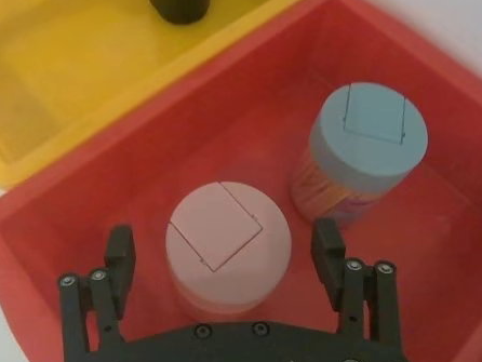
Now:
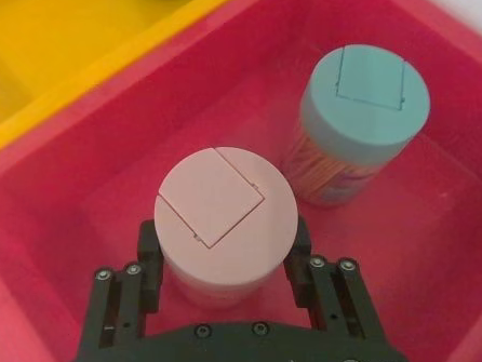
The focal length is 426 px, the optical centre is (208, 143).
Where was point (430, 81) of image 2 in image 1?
[428, 113]
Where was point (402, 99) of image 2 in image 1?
[403, 134]
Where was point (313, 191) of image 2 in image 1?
[320, 214]
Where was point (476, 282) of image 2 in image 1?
[469, 302]
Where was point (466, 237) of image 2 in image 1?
[461, 259]
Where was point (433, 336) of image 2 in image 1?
[431, 352]
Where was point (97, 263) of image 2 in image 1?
hidden
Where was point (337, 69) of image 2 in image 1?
[344, 105]
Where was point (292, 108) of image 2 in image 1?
[299, 135]
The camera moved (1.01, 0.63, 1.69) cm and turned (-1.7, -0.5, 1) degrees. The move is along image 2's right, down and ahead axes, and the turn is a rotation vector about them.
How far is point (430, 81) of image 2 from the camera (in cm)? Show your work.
Match in image 1: (428, 113)
Lens distortion: small
Without the rotation = (428, 113) rotated by (1.7, 0.5, -1) degrees = (433, 96)
Shift in y = 96 - 81 = 15 px
Pixels from centre = 96 - 143 = -47 px
Depth = (focal length * move down - pixels from centre * move ahead) / shift = (426 * 0.63 - (-47) * 1.69) / 15 = (268.38 - (-79.43)) / 15 = 347.81 / 15 = 23.2 cm
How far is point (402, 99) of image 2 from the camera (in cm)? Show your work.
Match in image 1: (403, 134)
Lens distortion: small
Without the rotation = (403, 134) rotated by (1.7, 0.5, -1) degrees = (407, 118)
Shift in y = 118 - 99 = 19 px
Pixels from centre = 118 - 143 = -25 px
Depth = (focal length * move down - pixels from centre * move ahead) / shift = (426 * 0.63 - (-25) * 1.69) / 19 = (268.38 - (-42.25)) / 19 = 310.63 / 19 = 16.3 cm
